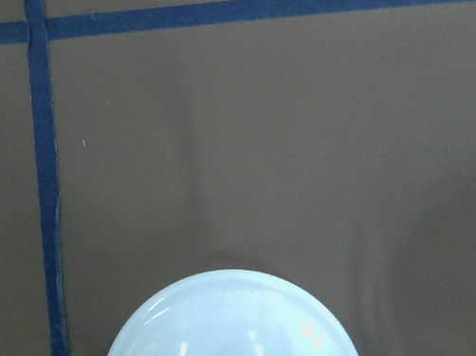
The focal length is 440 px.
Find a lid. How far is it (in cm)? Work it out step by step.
Location: (231, 344)
Edge pixels: (115, 339), (350, 339)
Size in pixels = 350 − 115 = 235 px
Actual size ≈ 9.9 cm
Depth = focal length × actual size / size in pixels = 440 × 9.9 / 235 = 18.5 cm
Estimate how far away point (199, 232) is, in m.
0.19
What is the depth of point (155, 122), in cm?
19.5
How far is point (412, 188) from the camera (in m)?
0.19
